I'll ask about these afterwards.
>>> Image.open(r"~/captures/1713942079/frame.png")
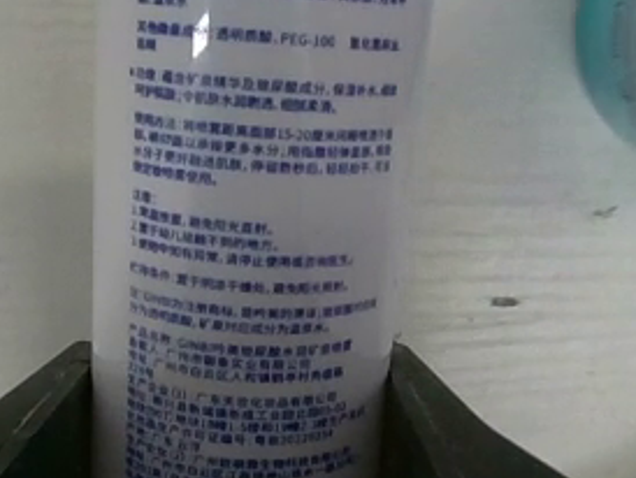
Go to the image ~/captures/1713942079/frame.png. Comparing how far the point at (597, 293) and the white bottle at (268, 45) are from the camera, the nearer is the white bottle at (268, 45).
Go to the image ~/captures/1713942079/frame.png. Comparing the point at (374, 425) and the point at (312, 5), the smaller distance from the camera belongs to the point at (312, 5).
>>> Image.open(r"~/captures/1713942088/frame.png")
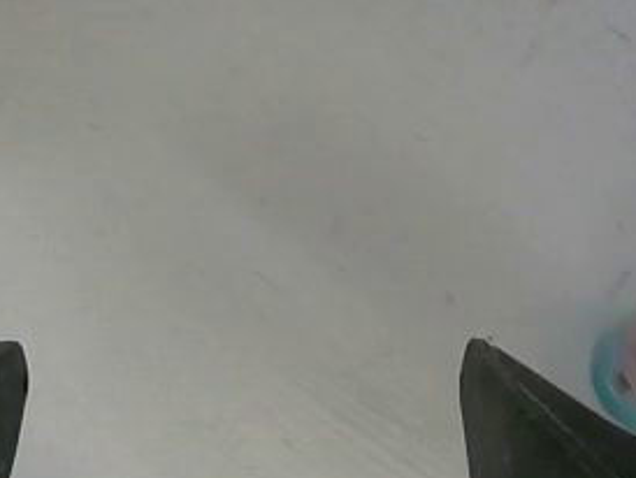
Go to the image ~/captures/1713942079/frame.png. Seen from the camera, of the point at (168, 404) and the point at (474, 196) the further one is the point at (474, 196).
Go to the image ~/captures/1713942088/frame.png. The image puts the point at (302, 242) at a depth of 13.8 inches.
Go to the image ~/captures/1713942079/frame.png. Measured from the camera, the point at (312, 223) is 4.3 inches away.
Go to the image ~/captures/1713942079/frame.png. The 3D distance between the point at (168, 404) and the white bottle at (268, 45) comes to 1.8 inches.
